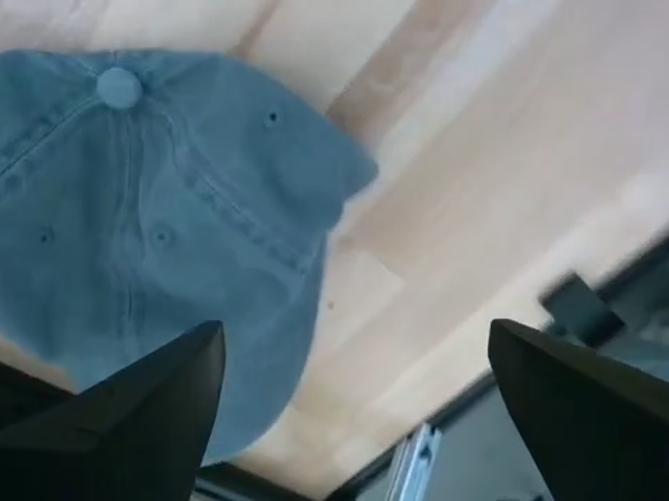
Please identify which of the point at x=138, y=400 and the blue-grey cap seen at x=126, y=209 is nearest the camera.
the point at x=138, y=400
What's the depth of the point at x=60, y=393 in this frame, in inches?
9.9 in
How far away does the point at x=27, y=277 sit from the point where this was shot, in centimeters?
16.4 cm
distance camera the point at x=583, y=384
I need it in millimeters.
75 mm
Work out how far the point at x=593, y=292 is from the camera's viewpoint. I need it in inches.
10.3 in
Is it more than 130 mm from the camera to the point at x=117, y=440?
no
